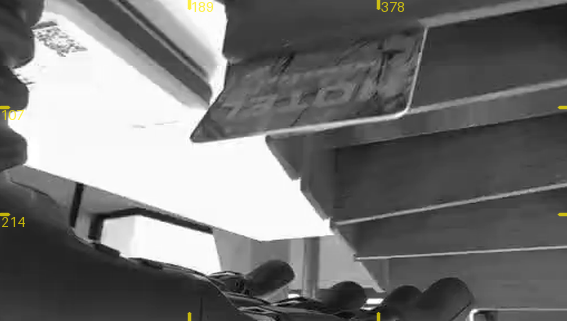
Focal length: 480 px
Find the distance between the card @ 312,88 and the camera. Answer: Approximately 116 mm.
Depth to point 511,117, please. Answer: Approximately 157 mm.
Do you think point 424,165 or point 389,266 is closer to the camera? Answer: Point 424,165.
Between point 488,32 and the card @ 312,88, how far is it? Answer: Approximately 59 mm.
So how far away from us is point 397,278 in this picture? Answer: Approximately 226 mm.
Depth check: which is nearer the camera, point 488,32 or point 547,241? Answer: Point 488,32.
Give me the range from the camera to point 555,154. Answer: Approximately 148 mm.
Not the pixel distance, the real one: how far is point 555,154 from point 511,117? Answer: Approximately 19 mm.
